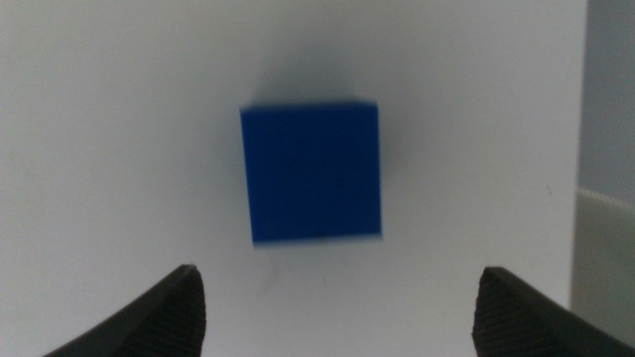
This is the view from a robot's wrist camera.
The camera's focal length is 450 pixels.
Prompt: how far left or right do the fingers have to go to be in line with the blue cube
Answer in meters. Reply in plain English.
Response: 0.010 m to the left, approximately.

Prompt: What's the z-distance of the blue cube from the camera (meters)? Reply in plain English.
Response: 0.165 m, roughly.

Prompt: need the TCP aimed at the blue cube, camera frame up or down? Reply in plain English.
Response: I'd say up.

